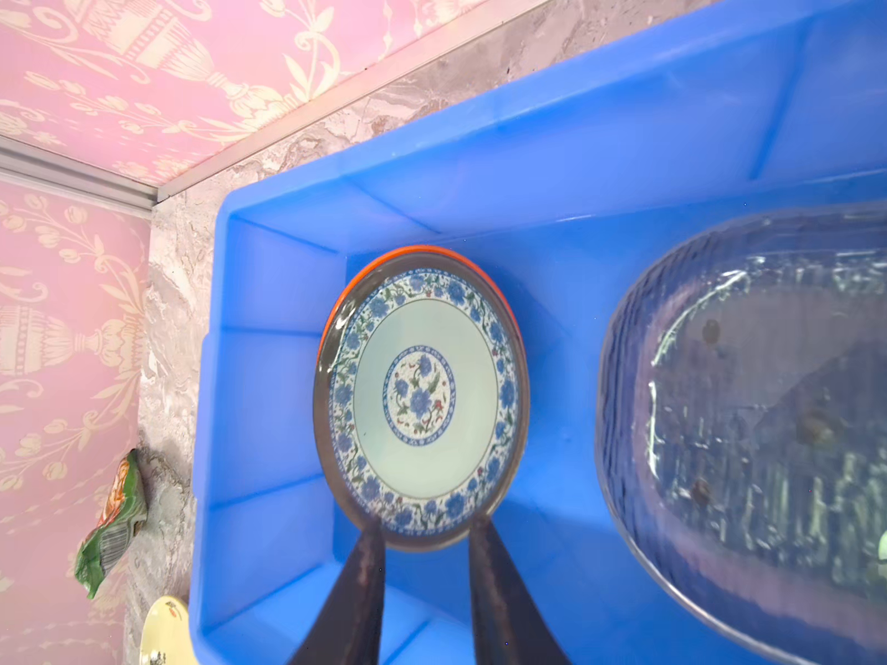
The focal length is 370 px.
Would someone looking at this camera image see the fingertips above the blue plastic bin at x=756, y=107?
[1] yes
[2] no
2
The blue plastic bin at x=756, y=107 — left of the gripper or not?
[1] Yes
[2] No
2
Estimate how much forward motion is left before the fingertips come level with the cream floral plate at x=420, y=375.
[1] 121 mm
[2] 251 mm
1
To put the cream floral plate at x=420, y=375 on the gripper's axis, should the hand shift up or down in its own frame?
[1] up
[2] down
2
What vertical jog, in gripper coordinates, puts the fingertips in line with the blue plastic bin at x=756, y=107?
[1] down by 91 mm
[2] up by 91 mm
2
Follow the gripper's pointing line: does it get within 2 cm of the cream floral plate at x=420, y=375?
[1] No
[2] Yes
1
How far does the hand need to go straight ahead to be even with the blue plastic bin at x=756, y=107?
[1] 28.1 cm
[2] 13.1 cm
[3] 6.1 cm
3
